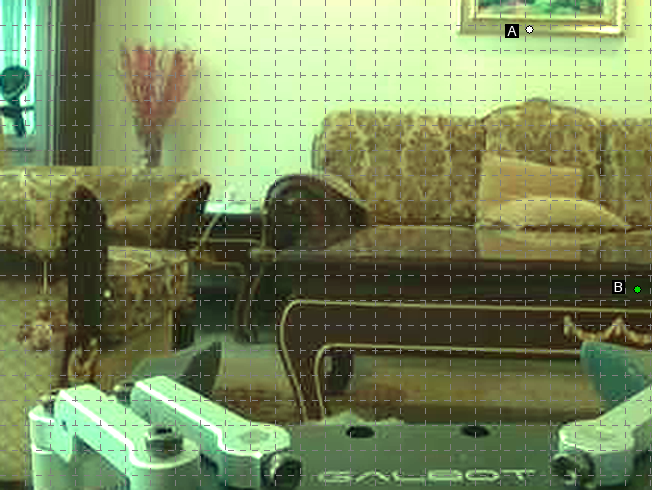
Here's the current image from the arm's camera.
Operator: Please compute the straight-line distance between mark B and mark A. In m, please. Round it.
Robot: About 2.4 m.
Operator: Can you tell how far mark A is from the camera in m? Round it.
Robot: About 3.7 m.
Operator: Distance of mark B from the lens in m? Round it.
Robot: About 1.7 m.
